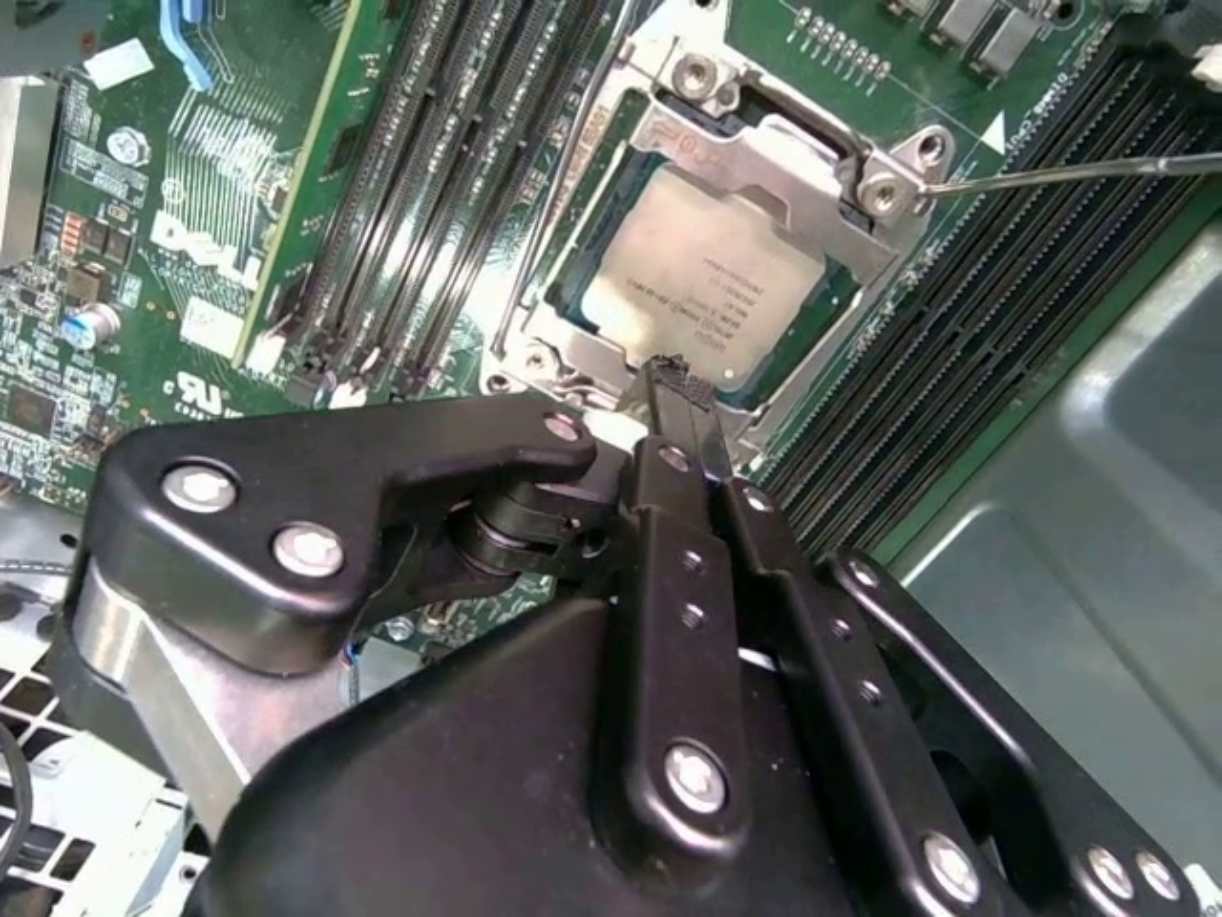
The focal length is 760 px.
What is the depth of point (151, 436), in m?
0.074
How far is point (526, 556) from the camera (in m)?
0.114
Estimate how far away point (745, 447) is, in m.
0.190
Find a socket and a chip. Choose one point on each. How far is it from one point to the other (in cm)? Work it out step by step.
Socket: at (692, 83), depth ≈ 14.7 cm
Chip: at (711, 287), depth ≈ 16.4 cm
Offset in the image plane ≈ 3.7 cm
Depth offset = 16.4 - 14.7 = 1.7 cm
Straight-line distance = √(offset in the image plane² + depth offset²) = √(3.7² + 1.7²) = 4.1 cm
